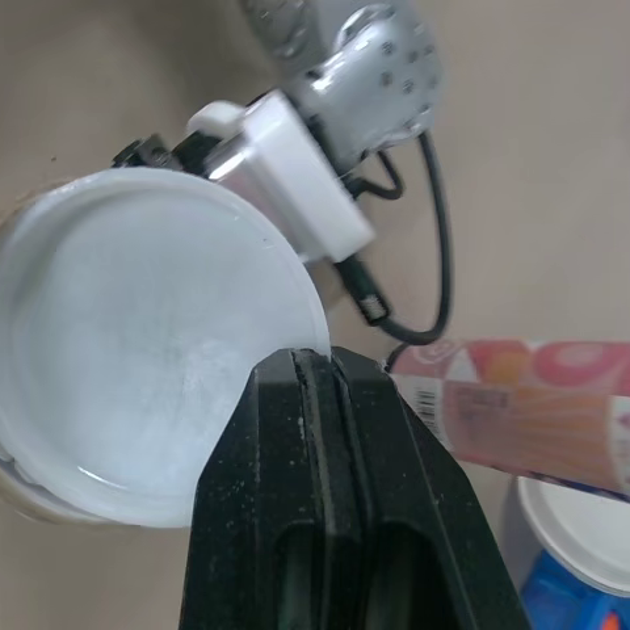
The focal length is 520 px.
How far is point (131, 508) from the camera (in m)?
0.10
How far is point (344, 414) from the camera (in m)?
0.07
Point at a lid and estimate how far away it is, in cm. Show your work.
Position in the image: (130, 302)
Endpoints: (24, 468), (242, 200)
Size in pixels = √((242 - 24)² + (468 - 200)²) = 345 px
Real size ≈ 6.6 cm
Distance = focal length × real size / size in pixels = 520 × 6.6 / 345 = 9.9 cm
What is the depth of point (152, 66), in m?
0.24
